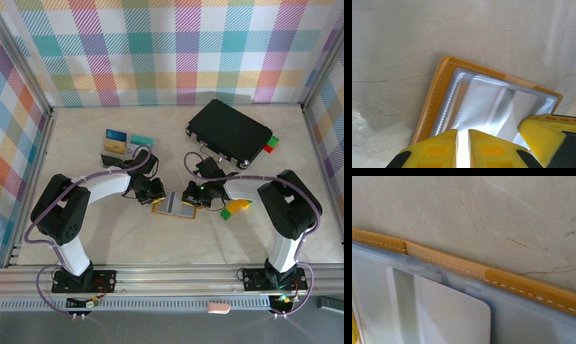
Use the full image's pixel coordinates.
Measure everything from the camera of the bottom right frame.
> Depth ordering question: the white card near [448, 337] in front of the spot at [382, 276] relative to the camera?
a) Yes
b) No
a
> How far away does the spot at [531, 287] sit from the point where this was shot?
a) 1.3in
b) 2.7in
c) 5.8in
b
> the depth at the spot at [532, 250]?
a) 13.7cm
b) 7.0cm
b
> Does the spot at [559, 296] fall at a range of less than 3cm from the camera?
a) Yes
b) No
b
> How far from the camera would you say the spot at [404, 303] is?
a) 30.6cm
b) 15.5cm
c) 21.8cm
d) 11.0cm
d
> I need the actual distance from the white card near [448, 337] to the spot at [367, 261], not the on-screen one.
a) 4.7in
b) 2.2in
b
